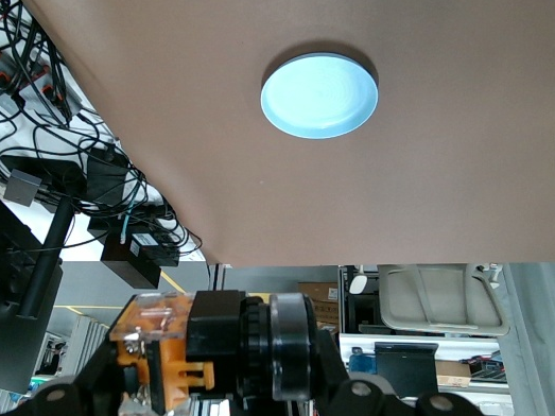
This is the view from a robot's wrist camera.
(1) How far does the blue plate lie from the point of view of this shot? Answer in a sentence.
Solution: The blue plate sits about 67.8 centimeters away.
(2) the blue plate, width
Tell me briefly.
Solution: Approximately 18.6 centimeters.
